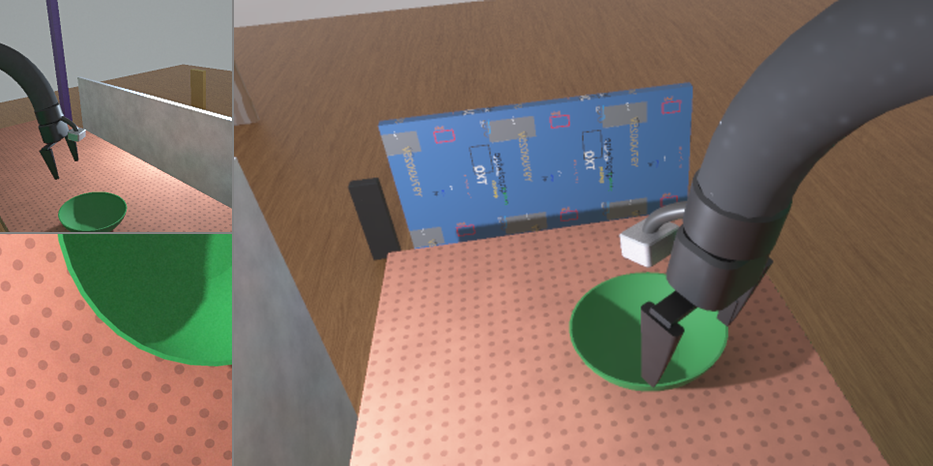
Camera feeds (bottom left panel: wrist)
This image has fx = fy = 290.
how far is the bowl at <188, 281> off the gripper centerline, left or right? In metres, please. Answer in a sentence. With respect to the gripper tips, the lateral displacement of the bowl at <188, 281> is 0.058 m right.
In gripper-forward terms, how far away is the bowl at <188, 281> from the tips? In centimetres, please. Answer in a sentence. The axial distance from the jaws to the bowl at <188, 281> is 13.4 cm.
